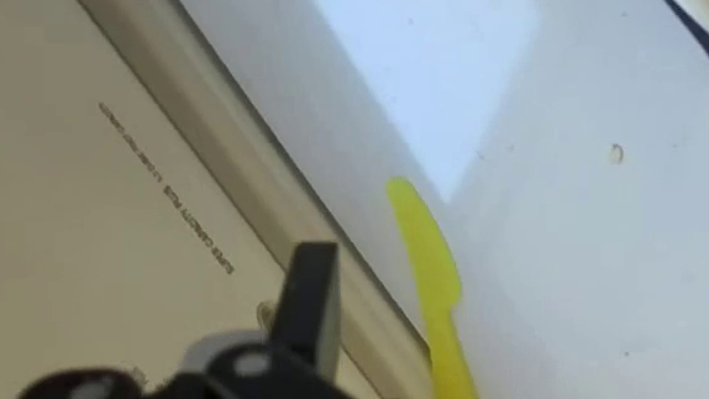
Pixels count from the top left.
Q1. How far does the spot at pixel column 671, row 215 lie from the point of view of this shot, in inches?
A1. 14.1 in.

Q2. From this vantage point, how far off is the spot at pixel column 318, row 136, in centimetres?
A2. 41.4 cm.

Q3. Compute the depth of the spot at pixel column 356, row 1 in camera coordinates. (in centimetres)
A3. 36.0 cm.

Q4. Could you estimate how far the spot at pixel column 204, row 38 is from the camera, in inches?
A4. 16.4 in.

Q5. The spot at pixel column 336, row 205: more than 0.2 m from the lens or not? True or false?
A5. True.

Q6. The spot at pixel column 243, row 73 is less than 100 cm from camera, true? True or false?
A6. True.

